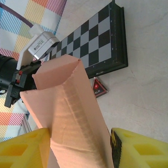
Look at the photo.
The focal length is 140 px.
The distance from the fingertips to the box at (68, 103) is 3 cm.
